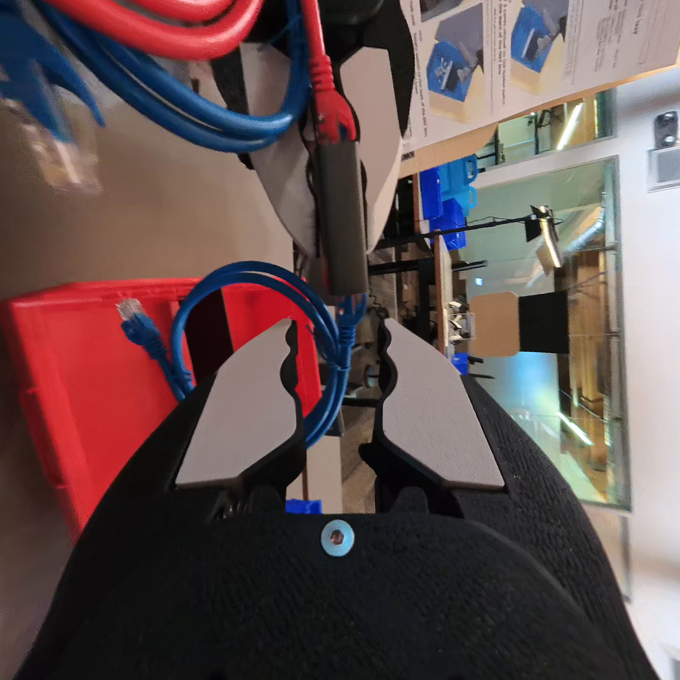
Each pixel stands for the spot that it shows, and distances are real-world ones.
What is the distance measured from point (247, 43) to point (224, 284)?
10.7 cm

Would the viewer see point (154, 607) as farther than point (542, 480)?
No

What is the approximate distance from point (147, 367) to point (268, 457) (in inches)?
12.43

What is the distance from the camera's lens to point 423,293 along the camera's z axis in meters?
1.751

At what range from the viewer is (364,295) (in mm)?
136

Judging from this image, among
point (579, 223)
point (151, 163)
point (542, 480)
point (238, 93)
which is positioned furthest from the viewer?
point (579, 223)

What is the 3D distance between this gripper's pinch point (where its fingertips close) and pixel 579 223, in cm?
441.5

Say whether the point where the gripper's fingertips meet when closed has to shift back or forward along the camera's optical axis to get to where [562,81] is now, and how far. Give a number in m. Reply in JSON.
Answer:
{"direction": "forward", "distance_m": 0.287}

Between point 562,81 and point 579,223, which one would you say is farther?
point 579,223

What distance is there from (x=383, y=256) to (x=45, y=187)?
3.434 metres

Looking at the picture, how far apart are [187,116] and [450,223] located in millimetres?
2186

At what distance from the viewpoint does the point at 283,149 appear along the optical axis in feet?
0.407

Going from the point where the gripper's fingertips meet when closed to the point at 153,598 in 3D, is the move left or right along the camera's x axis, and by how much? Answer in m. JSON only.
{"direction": "left", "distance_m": 0.027}

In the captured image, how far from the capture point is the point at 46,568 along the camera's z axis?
0.785 feet

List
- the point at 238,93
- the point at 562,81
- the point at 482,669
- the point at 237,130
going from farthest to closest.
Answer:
the point at 562,81
the point at 238,93
the point at 237,130
the point at 482,669

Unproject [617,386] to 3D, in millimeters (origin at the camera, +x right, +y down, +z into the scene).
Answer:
(3008, 509, 3093)

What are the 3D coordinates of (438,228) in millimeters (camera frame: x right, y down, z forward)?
(700, -785, 2018)

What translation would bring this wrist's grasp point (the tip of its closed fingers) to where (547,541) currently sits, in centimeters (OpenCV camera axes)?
(3.9, 4.5, -9.2)

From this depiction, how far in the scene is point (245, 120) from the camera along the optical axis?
0.094 metres

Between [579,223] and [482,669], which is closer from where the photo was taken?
[482,669]

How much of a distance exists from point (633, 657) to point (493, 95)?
0.605 meters

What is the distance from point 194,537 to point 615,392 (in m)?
4.342

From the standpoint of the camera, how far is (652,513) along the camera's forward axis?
291.4 cm

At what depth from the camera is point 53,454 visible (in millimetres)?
213

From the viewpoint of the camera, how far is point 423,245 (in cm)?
197.3

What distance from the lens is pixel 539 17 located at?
1.288 ft

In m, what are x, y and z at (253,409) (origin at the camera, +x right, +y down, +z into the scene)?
(-0.024, 0.020, 0.080)
